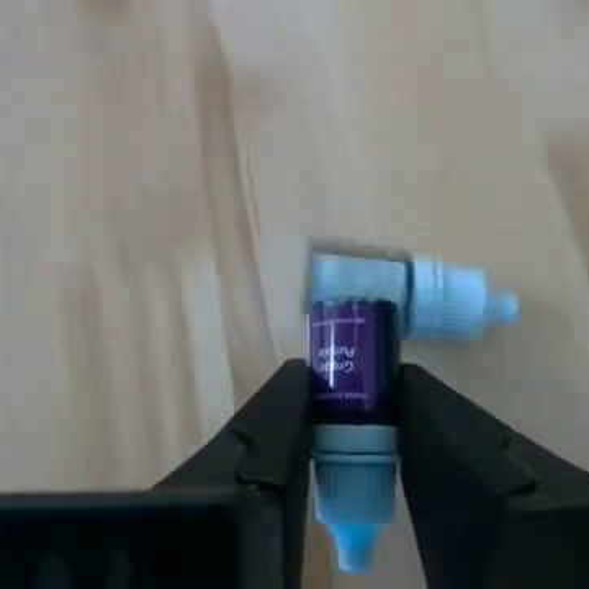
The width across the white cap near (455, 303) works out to 1.7cm.
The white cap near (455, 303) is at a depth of 12.3cm.
